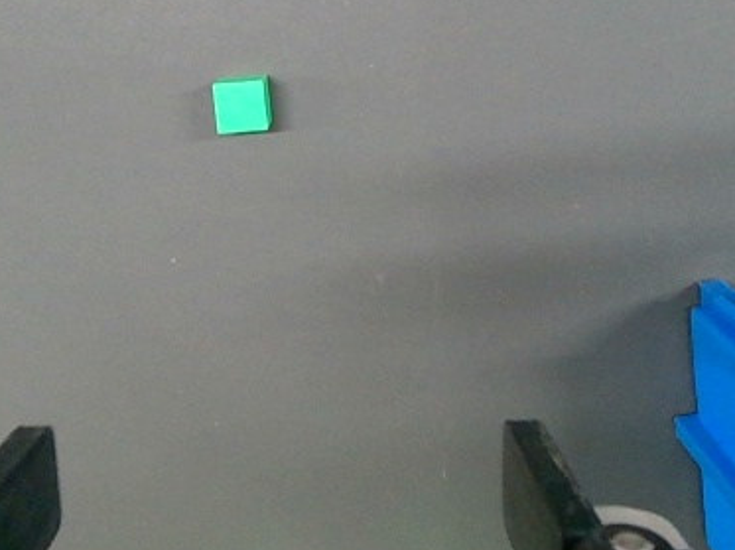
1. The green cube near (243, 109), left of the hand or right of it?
left
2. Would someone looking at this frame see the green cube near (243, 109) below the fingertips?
no
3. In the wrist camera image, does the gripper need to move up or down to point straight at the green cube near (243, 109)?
up
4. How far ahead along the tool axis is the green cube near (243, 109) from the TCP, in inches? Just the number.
14.6
